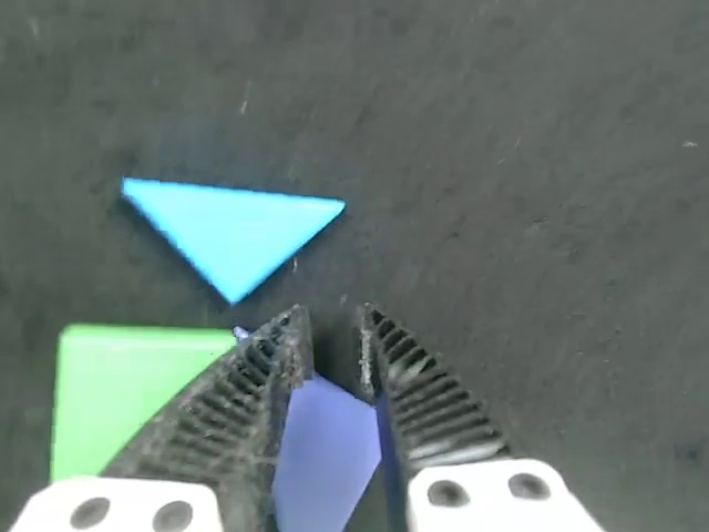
[request] What's the depth to the green square at x=123, y=382?
[reply] 116 millimetres, roughly.
[request] What's the depth to the light blue triangle at x=234, y=232?
[reply] 121 millimetres, roughly.
[request] What's the depth to point x=702, y=28?
[reply] 163 millimetres, roughly.
[request] What's the depth to point x=225, y=48?
[reply] 116 millimetres, roughly.
[request] What's the depth to point x=207, y=507?
[reply] 71 millimetres, roughly.
